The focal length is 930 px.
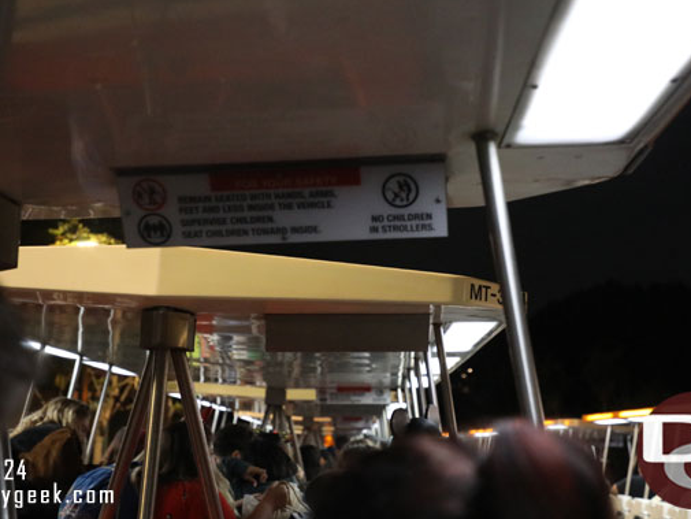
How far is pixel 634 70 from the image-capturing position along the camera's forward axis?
2.58 meters

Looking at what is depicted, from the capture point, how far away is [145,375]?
498 cm

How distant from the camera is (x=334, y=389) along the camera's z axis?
70.9 feet

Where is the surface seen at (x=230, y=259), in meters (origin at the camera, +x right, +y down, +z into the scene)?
(-0.76, 0.00, 6.10)

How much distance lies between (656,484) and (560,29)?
552 cm

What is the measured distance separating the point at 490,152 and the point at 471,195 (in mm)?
904

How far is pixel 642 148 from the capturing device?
10.7 ft

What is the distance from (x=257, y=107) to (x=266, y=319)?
490cm

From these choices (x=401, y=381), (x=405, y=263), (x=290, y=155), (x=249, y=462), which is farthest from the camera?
(x=405, y=263)

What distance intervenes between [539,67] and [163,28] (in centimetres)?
101

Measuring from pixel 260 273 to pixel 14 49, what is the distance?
12.5 ft

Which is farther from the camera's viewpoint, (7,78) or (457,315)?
(457,315)

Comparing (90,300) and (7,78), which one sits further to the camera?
(90,300)

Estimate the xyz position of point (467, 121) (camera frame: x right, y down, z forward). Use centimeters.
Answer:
(40, -45, 301)

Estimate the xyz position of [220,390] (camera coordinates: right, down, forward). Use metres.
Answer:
(-2.65, 2.80, 19.77)

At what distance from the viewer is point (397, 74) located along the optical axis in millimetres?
2650

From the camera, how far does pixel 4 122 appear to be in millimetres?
3041

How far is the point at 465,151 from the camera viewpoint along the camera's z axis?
3.34m

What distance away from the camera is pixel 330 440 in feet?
257

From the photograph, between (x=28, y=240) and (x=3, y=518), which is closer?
(x=3, y=518)

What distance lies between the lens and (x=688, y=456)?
6.77 meters

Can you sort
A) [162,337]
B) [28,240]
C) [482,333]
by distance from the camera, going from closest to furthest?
[162,337]
[482,333]
[28,240]

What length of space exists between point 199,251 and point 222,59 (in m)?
3.60
